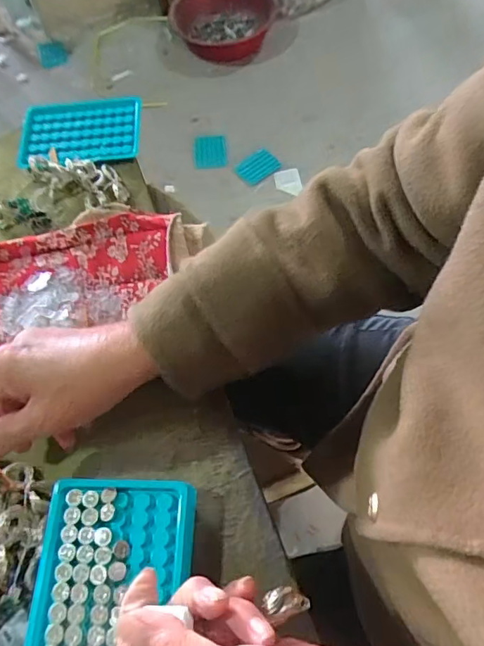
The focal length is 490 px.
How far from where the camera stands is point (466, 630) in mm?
197

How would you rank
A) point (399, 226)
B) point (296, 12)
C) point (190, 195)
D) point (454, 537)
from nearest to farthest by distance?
point (454, 537), point (399, 226), point (190, 195), point (296, 12)

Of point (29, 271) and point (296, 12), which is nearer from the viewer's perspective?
point (29, 271)

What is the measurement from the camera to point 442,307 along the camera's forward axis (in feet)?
0.82

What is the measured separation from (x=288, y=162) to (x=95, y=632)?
1.36m

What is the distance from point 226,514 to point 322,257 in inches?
7.77

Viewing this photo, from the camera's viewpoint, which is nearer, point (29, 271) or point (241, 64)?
point (29, 271)

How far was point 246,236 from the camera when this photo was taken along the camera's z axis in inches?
12.18

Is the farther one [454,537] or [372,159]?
[372,159]

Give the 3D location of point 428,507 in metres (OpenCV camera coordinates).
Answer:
(0.090, 0.089, 0.233)

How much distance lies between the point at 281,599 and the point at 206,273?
19.0 centimetres

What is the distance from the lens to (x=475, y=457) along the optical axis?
9.34 inches

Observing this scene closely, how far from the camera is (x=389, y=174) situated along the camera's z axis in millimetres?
296

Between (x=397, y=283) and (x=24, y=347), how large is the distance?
247 mm

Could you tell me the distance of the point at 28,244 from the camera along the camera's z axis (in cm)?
44.5

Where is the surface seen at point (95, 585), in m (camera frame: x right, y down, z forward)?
(-0.093, 0.167, 0.307)

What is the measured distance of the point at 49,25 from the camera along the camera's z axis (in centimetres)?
200.1

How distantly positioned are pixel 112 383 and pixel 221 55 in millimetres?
1692

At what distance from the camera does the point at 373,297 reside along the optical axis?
327 mm

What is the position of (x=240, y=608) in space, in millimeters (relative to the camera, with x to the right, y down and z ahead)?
(-1, 148, 251)

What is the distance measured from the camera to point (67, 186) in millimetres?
494

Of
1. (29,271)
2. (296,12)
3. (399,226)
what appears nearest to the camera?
(399,226)

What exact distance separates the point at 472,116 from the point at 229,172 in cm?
127.3
